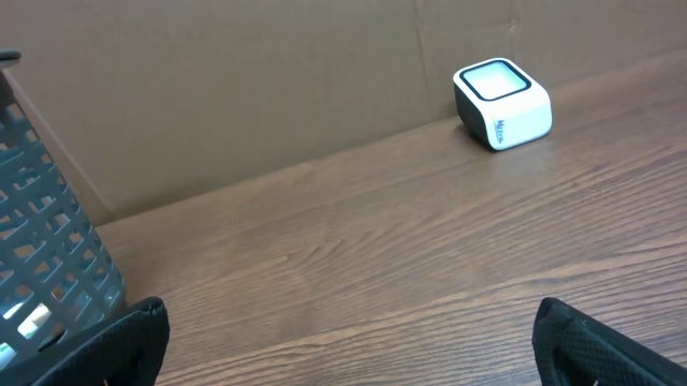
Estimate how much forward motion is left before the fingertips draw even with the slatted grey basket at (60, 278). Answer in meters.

0.163 meters

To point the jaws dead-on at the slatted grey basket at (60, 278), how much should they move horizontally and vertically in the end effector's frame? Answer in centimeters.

24.4 centimeters left, then 12.3 centimeters down

